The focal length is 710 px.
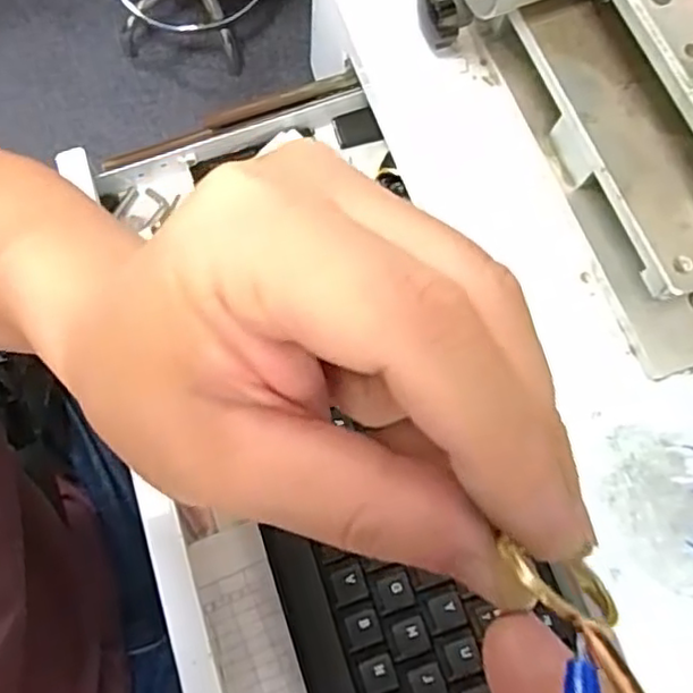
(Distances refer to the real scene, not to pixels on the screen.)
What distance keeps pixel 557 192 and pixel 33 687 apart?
36.4cm

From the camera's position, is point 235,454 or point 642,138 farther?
point 642,138

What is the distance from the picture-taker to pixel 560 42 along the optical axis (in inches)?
11.90

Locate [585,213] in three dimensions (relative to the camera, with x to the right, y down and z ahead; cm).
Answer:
(10.9, -6.3, 33.3)

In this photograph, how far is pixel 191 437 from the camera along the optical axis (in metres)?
0.149

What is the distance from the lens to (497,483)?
0.399 ft

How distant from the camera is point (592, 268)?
331 millimetres

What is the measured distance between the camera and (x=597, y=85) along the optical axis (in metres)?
0.298

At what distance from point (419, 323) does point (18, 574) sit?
310 millimetres

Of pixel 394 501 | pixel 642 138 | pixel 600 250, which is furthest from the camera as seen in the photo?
pixel 600 250

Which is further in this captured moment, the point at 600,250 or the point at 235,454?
the point at 600,250

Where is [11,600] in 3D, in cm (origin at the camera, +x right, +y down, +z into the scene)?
(-15.7, 11.7, 33.5)

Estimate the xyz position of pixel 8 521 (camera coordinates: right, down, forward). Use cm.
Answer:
(-17.2, 8.7, 35.8)

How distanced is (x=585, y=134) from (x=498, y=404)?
0.704 ft

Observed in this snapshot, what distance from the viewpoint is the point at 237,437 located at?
145 mm

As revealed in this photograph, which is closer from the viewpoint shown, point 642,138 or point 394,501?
point 394,501

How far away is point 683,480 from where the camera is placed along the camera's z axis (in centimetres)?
31.2

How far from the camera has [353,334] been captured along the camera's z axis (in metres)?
0.119

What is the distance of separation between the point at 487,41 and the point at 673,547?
24.1 centimetres

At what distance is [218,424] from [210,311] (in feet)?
0.081

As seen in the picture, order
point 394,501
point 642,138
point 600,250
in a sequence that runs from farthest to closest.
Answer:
point 600,250 > point 642,138 > point 394,501

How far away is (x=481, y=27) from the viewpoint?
347 millimetres

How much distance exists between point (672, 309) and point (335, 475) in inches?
9.22
